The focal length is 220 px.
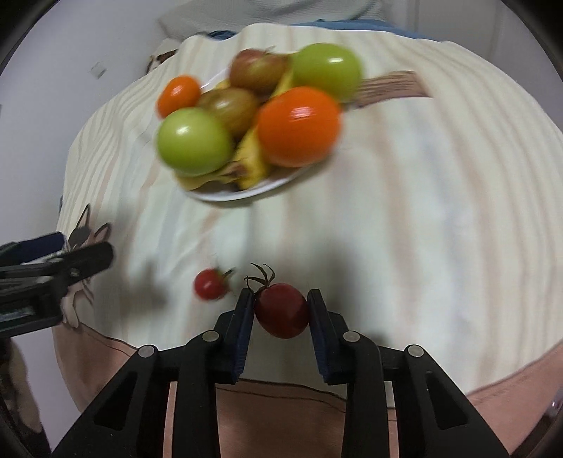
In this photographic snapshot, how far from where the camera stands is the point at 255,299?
4.49 inches

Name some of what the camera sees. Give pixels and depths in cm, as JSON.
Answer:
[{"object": "dark red tomato", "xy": [281, 310], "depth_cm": 10.5}, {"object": "brown strip", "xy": [387, 86], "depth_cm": 14.5}]

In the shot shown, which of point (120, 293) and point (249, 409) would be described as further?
point (120, 293)

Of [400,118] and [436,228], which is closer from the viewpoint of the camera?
[436,228]

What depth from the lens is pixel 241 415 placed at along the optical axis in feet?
0.395

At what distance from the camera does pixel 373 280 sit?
117 millimetres

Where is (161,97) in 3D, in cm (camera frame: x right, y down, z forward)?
(-13.5, -16.3, 18.3)

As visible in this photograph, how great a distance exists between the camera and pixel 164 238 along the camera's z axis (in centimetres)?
18.4

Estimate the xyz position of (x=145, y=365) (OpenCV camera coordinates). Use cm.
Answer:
(-4.5, 4.2, 5.4)

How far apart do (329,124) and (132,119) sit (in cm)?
28.1

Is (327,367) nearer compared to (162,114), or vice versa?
(327,367)

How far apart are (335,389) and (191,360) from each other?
0.335 ft

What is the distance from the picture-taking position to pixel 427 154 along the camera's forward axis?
4.65 inches

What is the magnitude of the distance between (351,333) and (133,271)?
0.195m

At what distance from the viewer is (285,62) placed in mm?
164

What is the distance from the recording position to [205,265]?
0.568 feet

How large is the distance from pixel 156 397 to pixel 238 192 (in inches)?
6.06

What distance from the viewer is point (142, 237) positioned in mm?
183
